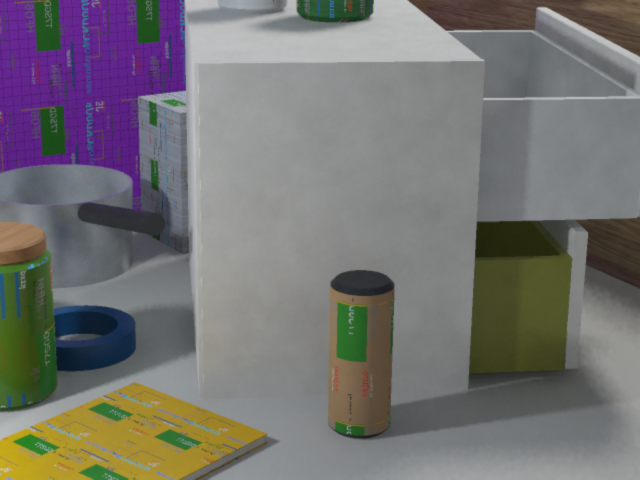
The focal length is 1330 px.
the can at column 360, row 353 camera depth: 1.09 m
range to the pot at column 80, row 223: 1.44 m
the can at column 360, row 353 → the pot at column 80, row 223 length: 0.47 m
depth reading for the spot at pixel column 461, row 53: 1.16 m
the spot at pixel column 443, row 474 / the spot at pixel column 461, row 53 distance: 0.36 m
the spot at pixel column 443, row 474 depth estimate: 1.06 m
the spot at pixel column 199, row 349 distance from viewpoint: 1.18 m
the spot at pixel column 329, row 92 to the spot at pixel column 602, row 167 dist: 0.26 m
